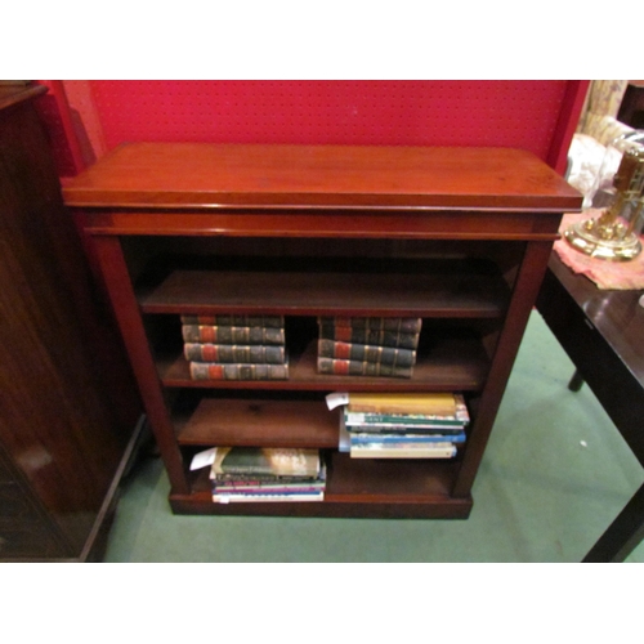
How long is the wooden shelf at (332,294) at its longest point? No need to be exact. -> The longest side of the wooden shelf at (332,294) is approximately 81 centimeters.
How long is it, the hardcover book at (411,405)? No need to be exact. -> The physical length of the hardcover book at (411,405) comes to roughly 29 centimeters.
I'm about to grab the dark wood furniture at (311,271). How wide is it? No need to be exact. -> From the image, the width of the dark wood furniture at (311,271) is estimated at 94 centimeters.
